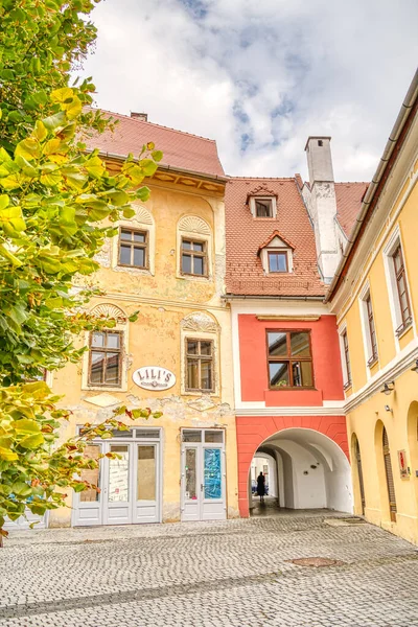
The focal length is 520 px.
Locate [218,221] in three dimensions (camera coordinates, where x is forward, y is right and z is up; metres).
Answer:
(17.56, 0.33, 3.12)

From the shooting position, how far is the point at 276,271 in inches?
696

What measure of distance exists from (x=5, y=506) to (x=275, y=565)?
6943mm

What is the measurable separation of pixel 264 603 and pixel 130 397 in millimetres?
8977

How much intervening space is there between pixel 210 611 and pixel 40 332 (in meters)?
4.24

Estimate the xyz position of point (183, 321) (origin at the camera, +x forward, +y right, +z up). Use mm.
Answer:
(15906, -781, -239)

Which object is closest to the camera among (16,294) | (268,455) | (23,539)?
(16,294)

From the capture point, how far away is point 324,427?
15.9 m

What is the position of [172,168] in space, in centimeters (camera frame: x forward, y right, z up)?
(1641, -113, 455)

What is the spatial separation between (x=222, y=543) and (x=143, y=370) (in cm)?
570

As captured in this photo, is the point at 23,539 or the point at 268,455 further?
the point at 268,455

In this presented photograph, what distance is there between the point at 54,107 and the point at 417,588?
7038mm

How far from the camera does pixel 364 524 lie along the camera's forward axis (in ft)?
43.4

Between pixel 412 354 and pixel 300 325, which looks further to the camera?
pixel 300 325

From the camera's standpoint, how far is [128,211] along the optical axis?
107 inches

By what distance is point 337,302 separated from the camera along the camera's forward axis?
52.6 feet

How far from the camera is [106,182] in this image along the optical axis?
107 inches

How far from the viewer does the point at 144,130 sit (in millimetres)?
19234

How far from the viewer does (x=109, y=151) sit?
667 inches

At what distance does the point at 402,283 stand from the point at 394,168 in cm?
236

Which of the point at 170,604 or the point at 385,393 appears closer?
the point at 170,604

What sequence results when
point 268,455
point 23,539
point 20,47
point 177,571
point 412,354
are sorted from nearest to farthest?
point 20,47 < point 177,571 < point 412,354 < point 23,539 < point 268,455

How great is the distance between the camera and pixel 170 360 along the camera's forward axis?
1542 centimetres
